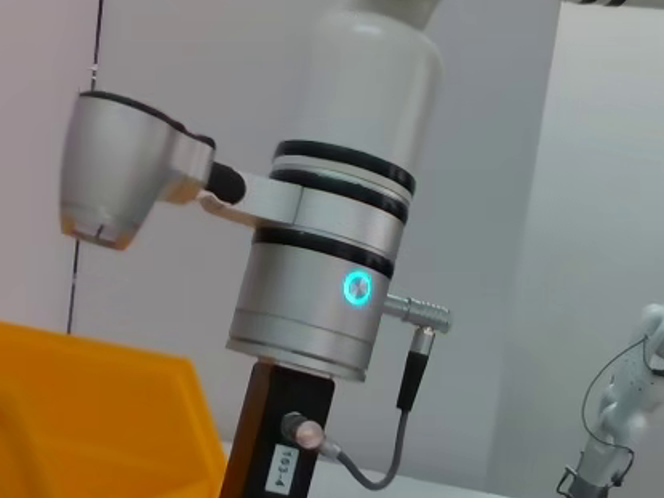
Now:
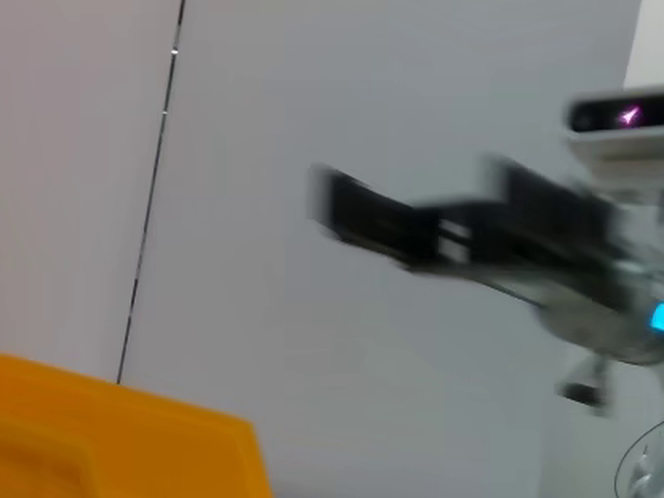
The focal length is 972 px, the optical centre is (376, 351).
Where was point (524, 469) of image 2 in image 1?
[481, 398]
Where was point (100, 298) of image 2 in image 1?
[40, 250]
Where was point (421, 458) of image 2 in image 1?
[378, 393]
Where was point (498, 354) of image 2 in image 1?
[449, 284]
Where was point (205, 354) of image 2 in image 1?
[154, 302]
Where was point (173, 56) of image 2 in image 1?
out of view
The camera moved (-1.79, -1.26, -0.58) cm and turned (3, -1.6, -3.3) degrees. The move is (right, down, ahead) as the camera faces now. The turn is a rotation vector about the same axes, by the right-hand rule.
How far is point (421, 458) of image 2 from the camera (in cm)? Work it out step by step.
In image 1: (378, 393)
Lens distortion: small
Without the rotation = (378, 393) rotated by (-3, 1.6, 3.3) degrees = (401, 445)
Disparity in x = 401 - 421 = -20 px
Pixels from centre = 401 - 376 = 25 px
Depth = (focal length × move right - pixels from centre × move ahead) / disparity = (972 × (-1.79) - 25 × (-0.58)) / (-20) = (-1739.88 - (-14.5)) / (-20) = -1725.38 / (-20) = 86.3 cm
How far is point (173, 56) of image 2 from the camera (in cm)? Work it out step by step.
In image 1: out of view, so can't triangulate
Depth by eye ≈ 89.7 cm
